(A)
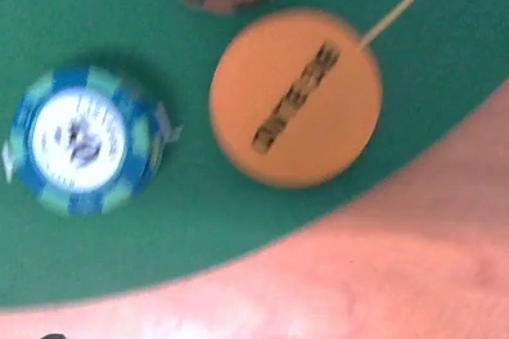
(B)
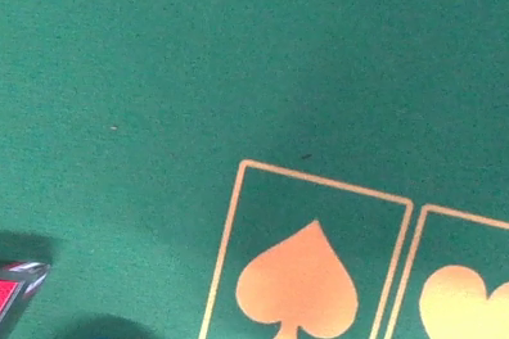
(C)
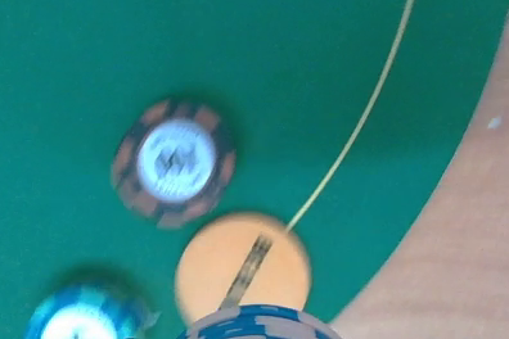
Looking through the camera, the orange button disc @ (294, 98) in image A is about 146 millimeters away.
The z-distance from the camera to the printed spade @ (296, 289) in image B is 125 millimeters.
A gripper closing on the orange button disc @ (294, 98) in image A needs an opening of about 49 millimeters.
